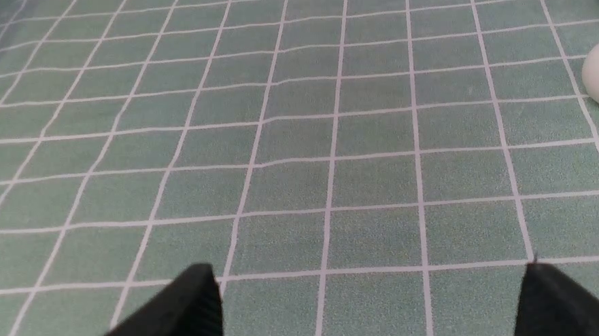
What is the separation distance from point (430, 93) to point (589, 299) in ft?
0.95

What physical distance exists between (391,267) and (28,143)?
0.26m

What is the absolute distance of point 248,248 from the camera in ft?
1.03

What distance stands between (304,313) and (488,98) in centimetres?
17.5

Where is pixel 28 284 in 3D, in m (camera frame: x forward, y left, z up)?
(0.324, 0.134, -0.058)

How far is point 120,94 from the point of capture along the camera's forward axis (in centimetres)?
43.6

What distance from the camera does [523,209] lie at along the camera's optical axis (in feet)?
0.97

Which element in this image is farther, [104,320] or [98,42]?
[98,42]

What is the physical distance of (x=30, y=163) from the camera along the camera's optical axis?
0.40 m

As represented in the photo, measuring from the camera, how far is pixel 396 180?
327mm

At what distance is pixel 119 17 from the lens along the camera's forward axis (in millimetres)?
519

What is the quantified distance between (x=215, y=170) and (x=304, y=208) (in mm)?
65

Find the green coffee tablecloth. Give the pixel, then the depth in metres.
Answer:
(326,106), 0.384 metres

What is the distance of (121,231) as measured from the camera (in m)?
0.34

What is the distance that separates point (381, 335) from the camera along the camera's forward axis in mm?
263

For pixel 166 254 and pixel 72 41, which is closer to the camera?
pixel 166 254

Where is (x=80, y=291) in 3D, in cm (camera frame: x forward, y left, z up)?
(31.4, 10.6, -6.0)

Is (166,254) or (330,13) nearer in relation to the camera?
(166,254)
